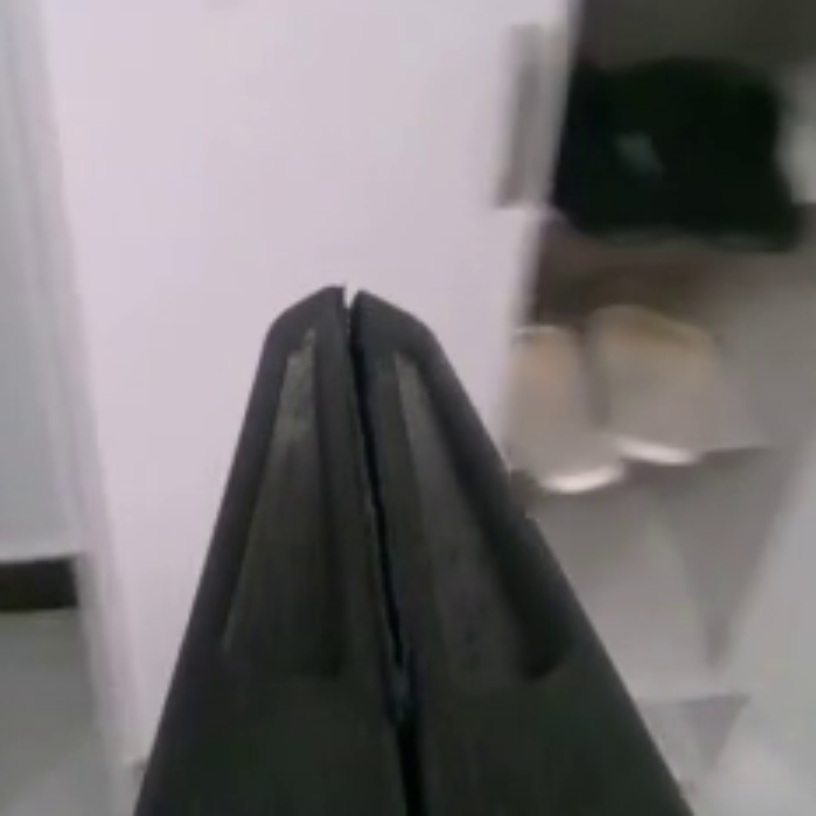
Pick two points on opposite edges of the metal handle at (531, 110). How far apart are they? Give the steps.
Physical size ≈ 8.2 cm
Edge pixels: (523, 203), (539, 25)
Apparent size = √((539 - 523)² + (203 - 25)²) = 179 px
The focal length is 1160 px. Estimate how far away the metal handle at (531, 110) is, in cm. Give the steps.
Depth = focal length × physical size / apparent size = 1160 × 8.2 / 179 = 53.1 cm
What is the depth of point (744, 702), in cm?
86.5
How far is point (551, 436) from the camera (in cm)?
76.7
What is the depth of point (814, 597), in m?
0.76
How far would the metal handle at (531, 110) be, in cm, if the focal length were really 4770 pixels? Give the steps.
Depth = focal length × physical size / apparent size = 4770 × 8.2 / 179 = 218.5 cm
